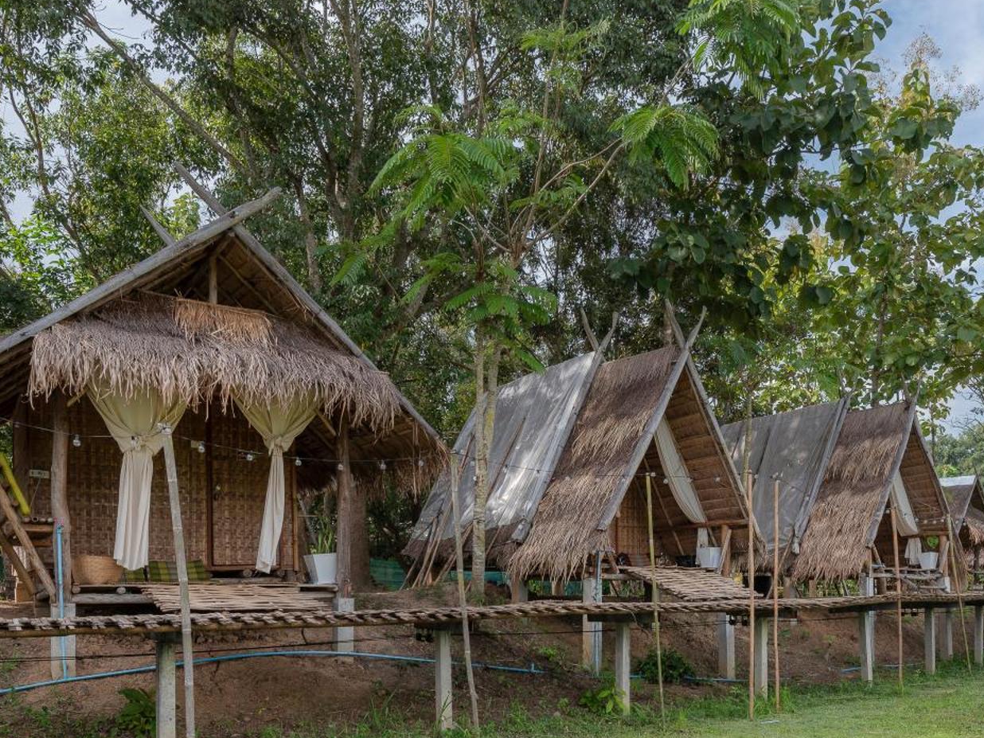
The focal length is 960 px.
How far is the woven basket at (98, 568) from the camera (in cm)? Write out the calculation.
Opposite edges: (73, 569), (123, 570)
Real size ≈ 38.5 cm
Size in the image = √((123 − 73)² + (570 − 569)²) = 50 px
Depth = focal length × real size / size in the image = 960 × 38.5 / 50 = 739.2 cm
